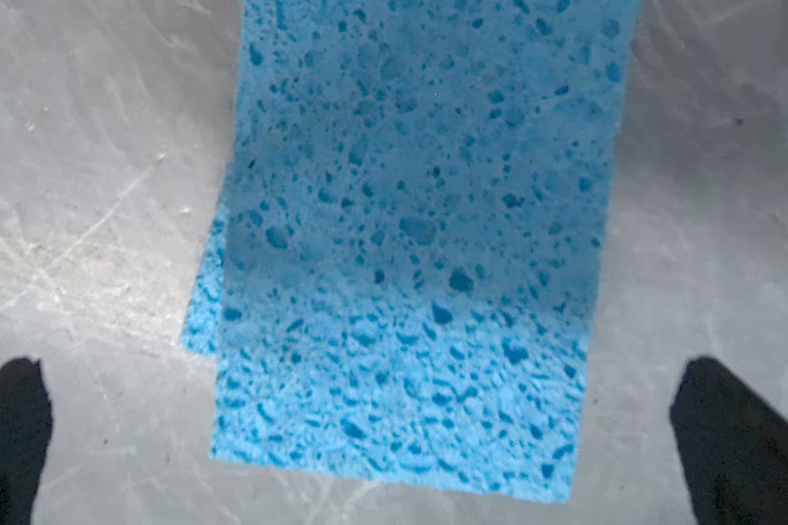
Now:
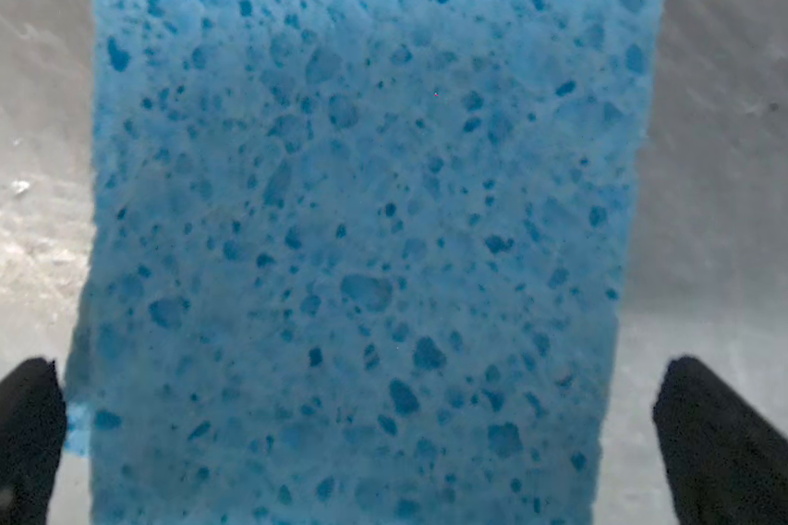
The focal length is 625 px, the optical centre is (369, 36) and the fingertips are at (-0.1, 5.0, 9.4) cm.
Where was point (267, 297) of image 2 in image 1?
[347, 230]
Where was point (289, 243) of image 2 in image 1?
[364, 192]
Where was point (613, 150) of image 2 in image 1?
[596, 136]
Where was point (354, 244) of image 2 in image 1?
[409, 195]
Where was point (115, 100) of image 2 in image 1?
[252, 85]
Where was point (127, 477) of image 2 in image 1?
[243, 357]
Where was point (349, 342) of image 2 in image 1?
[403, 267]
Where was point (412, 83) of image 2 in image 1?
[454, 82]
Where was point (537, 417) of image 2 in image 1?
[539, 334]
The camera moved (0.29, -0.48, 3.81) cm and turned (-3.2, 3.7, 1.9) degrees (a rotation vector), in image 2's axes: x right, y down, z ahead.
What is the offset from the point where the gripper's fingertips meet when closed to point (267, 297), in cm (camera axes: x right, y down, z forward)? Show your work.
In image 1: (347, 230)
Lens distortion: small
With the camera's turn undone = (347, 230) rotated by (3.2, -3.7, -1.9) degrees = (313, 194)
Parallax in y = 194 - 297 = -103 px
Pixels from centre = 194 - 36 = 158 px
Depth = (focal length * move down - pixels from centre * move ahead) / parallax = (625 * (-0.48) - 158 * 3.81) / (-103) = (-300 - 601.98) / (-103) = -901.98 / (-103) = 8.8 cm
Right of the camera ~ -1.4 cm
Down from the camera ~ 3.4 cm
Offset = (right, down, depth) - fingertips = (-1.4, 3.4, 8.8) - (-0.1, 5.0, 9.4) = (-1.3, -1.6, -0.6) cm
If I closed now, would that point be between the fingertips? maybe
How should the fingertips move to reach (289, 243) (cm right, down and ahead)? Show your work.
In image 1: (364, 192)
Lens distortion: small
With the camera's turn undone = (364, 192) rotated by (3.2, -3.7, -1.9) degrees = (328, 156)
Parallax in y = 156 - 243 = -87 px
Pixels from centre = 156 - 36 = 120 px
Depth = (focal length * move down - pixels from centre * move ahead) / parallax = (625 * (-0.48) - 120 * 3.81) / (-87) = (-300 - 457.2) / (-87) = -757.2 / (-87) = 8.7 cm
Right of the camera ~ -1.1 cm
Down from the camera ~ 2.7 cm
Offset = (right, down, depth) - fingertips = (-1.1, 2.7, 8.7) - (-0.1, 5.0, 9.4) = (-1.0, -2.3, -0.7) cm
If I closed now, would that point be between the fingertips? no
